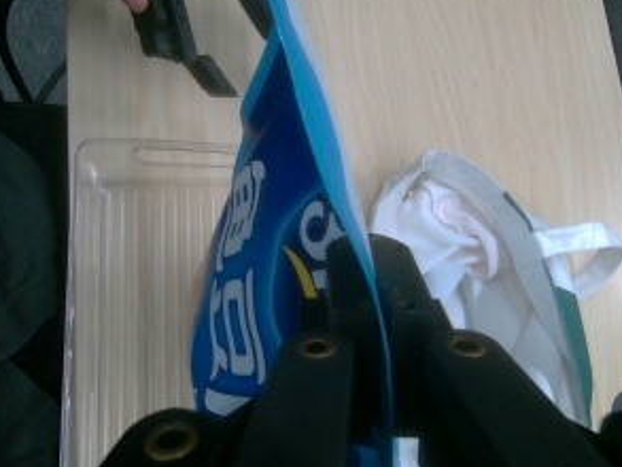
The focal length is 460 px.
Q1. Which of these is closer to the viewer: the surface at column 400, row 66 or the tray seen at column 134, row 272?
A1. That's the tray seen at column 134, row 272.

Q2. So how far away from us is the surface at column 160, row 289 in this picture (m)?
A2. It's about 0.375 metres away.

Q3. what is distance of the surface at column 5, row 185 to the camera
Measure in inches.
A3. 16.2 inches.

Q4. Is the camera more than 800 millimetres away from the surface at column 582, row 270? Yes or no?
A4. No

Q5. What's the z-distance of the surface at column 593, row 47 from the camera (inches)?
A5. Its depth is about 20.8 inches.

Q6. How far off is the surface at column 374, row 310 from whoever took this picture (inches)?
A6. It's 3.2 inches away.

